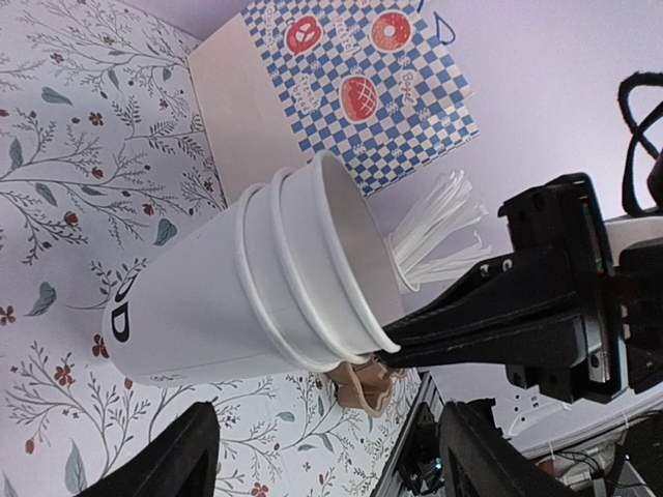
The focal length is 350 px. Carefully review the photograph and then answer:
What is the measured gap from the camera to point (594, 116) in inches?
20.67

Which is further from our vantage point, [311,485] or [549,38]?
[549,38]

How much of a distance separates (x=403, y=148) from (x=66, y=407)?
0.41 meters

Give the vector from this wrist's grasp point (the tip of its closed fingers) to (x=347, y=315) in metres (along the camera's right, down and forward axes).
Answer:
(0.006, -0.029, 0.016)

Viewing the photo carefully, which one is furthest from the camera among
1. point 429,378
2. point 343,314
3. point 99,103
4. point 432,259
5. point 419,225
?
point 429,378

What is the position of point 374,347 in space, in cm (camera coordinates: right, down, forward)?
(1.6, 3.6, 11.9)

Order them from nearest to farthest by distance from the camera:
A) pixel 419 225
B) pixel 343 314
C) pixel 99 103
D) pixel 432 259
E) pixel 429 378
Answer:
pixel 343 314, pixel 99 103, pixel 419 225, pixel 432 259, pixel 429 378

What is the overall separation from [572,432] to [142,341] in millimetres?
850

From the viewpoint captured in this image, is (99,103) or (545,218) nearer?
(545,218)

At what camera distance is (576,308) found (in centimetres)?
10.9

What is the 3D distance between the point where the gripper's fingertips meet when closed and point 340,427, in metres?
0.32

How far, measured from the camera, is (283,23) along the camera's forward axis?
0.37m

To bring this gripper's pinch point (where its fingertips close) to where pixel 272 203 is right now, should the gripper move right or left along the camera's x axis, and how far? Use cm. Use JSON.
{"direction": "left", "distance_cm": 1.9}

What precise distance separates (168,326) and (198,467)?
6.9 cm

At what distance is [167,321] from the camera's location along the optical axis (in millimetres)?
134

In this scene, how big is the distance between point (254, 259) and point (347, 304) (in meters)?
0.03

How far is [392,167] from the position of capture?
420mm

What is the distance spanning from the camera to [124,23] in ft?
1.10

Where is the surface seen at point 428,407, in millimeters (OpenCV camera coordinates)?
(187, 308, 597)

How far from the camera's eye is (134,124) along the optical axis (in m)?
0.30

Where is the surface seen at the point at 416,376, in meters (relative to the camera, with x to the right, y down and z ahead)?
(0.174, 0.262, 0.648)

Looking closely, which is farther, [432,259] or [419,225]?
[432,259]

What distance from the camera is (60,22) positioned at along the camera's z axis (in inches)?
9.54

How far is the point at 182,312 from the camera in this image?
0.426 ft

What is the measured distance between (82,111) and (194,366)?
25.6 centimetres

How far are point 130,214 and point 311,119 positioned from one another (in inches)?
7.86

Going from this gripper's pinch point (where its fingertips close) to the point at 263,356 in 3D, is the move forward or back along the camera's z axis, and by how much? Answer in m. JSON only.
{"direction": "forward", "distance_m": 0.033}
